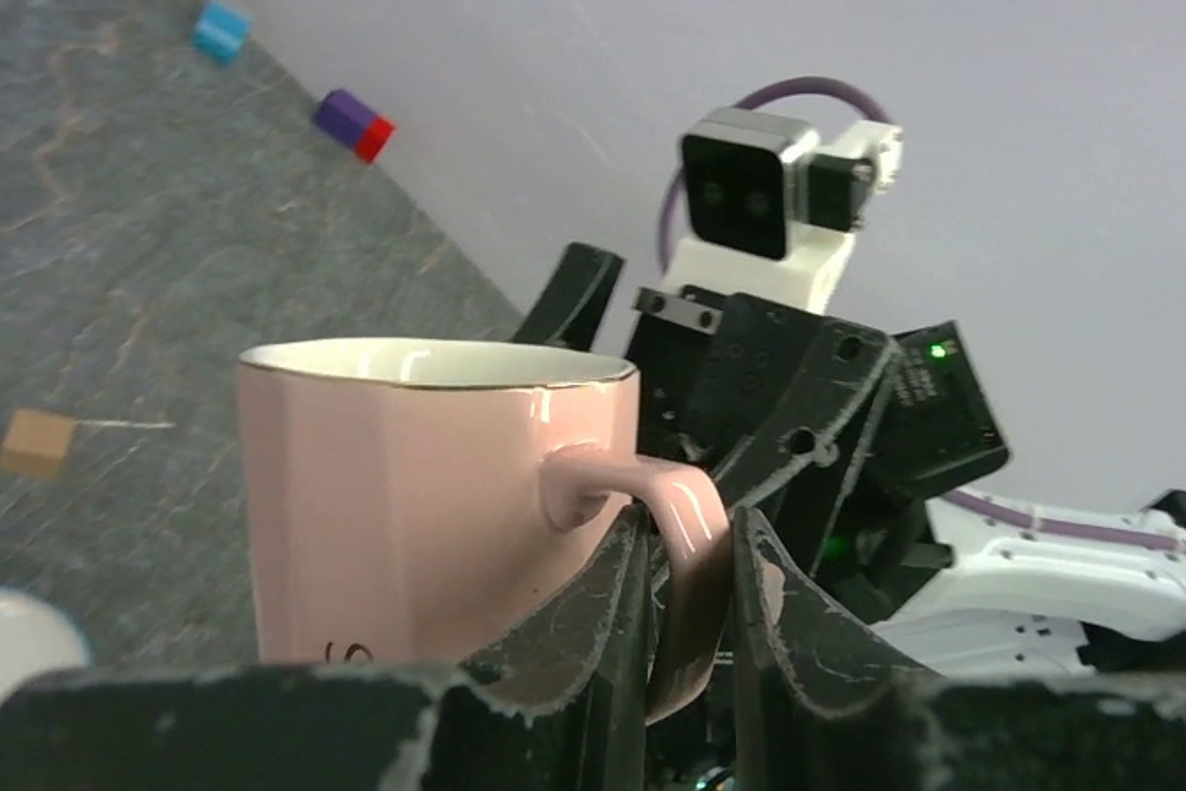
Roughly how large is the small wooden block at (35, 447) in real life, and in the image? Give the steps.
Actual span: about 3.3 cm
Opposite edges: (27, 475), (45, 414)
Span in the image = sqrt((45 - 27)^2 + (475 - 414)^2) = 64 px
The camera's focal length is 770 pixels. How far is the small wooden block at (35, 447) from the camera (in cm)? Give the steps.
Distance from the camera = focal length * actual span / span in the image = 770 * 3.3 / 64 = 39.7 cm
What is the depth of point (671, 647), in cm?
12.9
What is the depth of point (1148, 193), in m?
0.597
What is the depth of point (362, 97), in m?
0.743
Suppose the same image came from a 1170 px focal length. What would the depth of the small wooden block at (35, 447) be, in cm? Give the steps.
Distance from the camera = focal length * actual span / span in the image = 1170 * 3.3 / 64 = 60.3 cm
